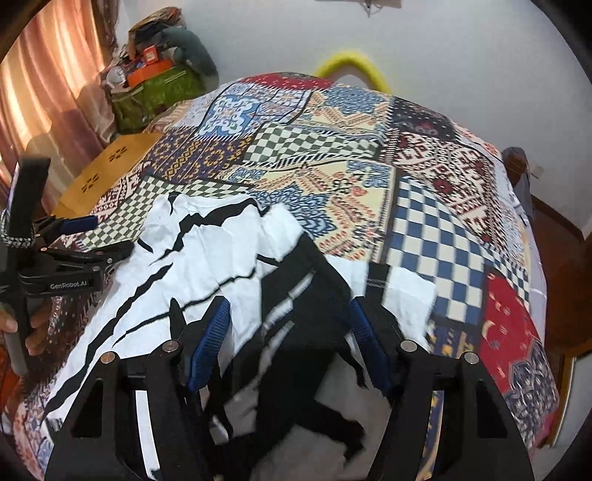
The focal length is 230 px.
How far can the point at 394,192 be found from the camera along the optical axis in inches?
7.85

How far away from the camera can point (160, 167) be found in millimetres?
389

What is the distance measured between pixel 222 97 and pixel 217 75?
111.9 cm

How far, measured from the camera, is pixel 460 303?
13.0 cm

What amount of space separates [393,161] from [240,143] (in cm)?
26.1

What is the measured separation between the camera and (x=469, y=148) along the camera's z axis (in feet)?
0.99

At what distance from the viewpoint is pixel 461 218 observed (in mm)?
239

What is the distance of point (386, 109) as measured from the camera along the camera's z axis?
37.4 cm

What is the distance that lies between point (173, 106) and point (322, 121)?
79.6 centimetres

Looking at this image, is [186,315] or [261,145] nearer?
[186,315]

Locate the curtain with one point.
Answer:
[41, 96]

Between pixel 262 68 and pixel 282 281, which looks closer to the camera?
pixel 282 281

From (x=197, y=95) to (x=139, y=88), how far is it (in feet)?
1.44

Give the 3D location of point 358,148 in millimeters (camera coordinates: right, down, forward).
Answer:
(106, -149, 317)

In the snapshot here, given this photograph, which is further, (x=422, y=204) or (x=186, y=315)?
(x=422, y=204)

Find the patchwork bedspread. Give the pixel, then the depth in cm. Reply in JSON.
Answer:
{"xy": [426, 192], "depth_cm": 20.1}

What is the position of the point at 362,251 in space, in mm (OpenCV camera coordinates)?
(57, 4, 170)

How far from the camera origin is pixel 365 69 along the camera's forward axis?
2.818 feet

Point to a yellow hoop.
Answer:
(352, 63)

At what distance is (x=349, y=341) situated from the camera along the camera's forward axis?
10.3 centimetres
